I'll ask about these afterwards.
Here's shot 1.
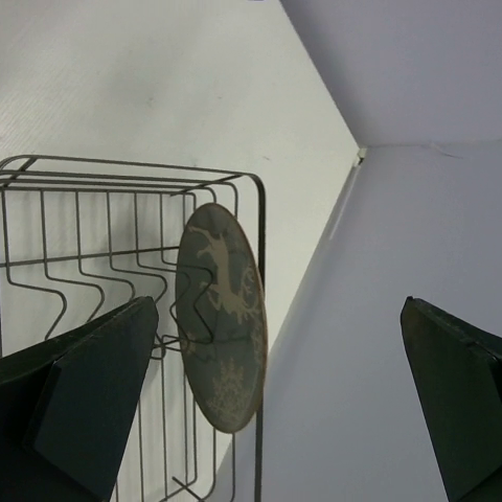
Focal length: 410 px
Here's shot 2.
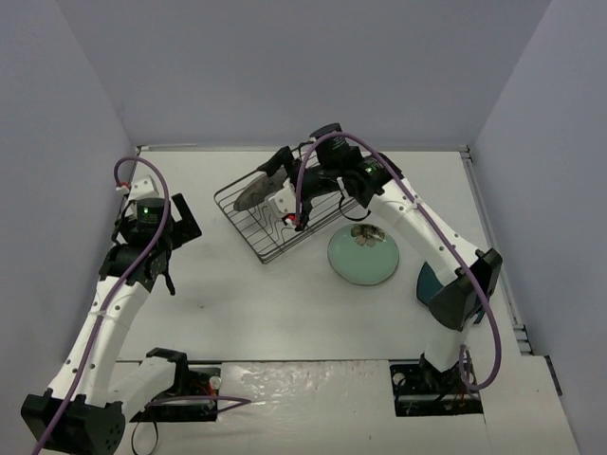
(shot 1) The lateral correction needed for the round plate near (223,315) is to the left.
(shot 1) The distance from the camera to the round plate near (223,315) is 36.9 centimetres.
